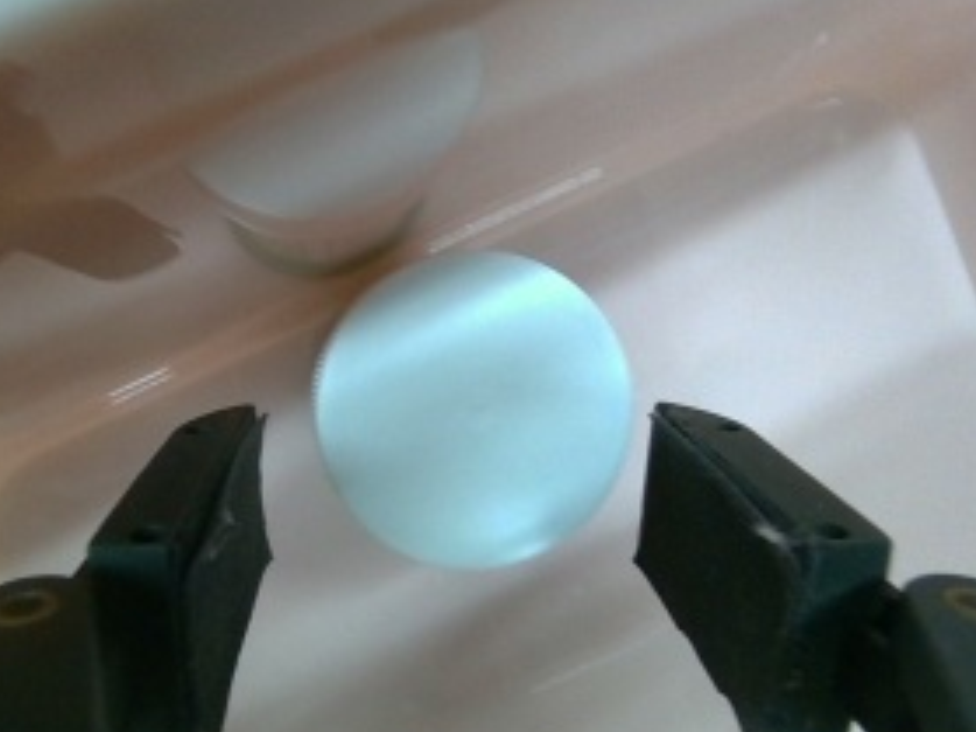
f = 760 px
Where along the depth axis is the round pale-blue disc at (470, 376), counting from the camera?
94 millimeters

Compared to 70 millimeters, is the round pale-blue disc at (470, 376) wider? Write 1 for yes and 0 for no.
0

